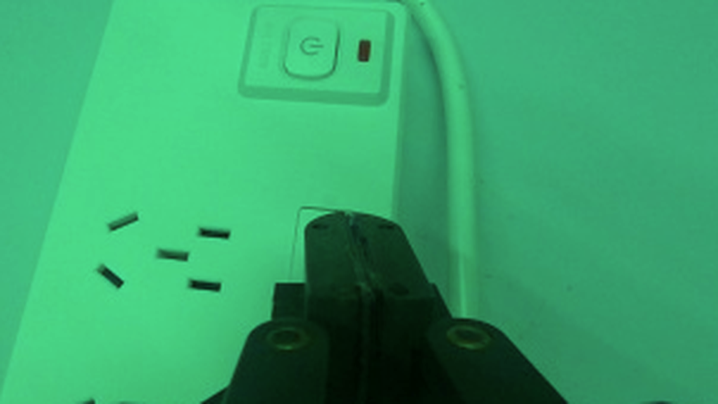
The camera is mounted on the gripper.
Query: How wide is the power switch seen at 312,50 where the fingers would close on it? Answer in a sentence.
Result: It's about 0.5 in across.
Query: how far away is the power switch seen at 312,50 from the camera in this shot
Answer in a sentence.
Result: It's roughly 5.3 in from the lens.
